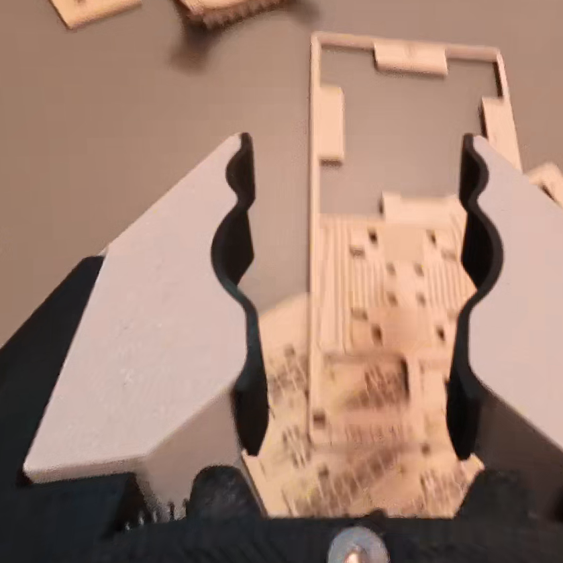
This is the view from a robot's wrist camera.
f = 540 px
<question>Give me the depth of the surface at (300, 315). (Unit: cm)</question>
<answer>19.9</answer>
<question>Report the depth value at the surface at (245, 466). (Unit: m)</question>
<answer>0.187</answer>
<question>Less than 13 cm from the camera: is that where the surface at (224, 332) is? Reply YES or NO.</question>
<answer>YES</answer>
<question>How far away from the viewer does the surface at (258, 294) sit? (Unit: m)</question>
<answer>0.202</answer>
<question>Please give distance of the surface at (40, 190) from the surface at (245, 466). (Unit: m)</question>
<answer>0.121</answer>
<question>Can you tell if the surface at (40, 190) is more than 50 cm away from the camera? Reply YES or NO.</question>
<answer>NO</answer>
